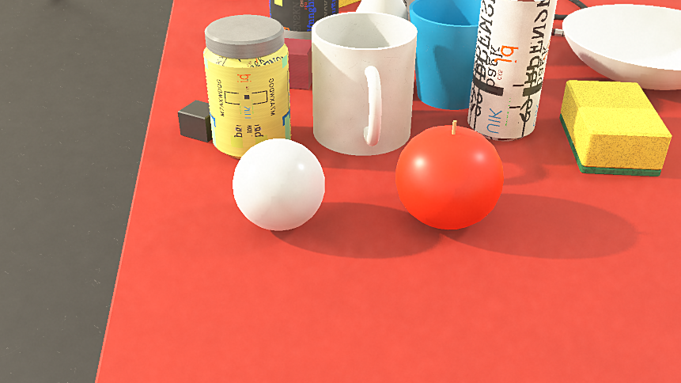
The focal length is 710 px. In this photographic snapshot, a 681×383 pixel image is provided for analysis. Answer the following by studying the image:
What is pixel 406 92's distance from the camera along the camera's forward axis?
60.2cm

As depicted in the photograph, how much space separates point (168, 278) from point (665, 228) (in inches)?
14.38

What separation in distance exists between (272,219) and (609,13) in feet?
1.756

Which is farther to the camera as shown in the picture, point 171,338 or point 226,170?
point 226,170

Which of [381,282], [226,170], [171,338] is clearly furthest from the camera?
[226,170]

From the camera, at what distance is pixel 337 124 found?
60.6cm

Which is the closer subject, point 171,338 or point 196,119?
point 171,338

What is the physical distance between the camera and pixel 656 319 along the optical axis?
0.448 meters

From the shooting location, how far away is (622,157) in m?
0.581

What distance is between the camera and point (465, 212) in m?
0.490

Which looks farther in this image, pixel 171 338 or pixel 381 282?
pixel 381 282

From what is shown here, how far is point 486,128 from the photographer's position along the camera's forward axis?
2.073 feet

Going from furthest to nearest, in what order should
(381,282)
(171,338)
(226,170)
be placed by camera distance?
1. (226,170)
2. (381,282)
3. (171,338)

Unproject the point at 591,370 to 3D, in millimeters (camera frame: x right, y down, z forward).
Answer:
(146, 105, 412)

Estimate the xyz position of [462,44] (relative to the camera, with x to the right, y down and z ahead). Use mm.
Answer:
(111, -133, 641)

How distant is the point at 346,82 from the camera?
581 millimetres

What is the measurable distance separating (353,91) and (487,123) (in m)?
0.131

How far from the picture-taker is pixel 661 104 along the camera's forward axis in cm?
70.2

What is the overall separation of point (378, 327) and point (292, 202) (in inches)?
4.17

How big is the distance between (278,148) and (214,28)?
0.458ft

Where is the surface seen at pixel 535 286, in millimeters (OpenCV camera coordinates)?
(131, 64, 473)

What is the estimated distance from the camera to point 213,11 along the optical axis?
0.920 meters

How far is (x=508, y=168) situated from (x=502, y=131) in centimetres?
4.3
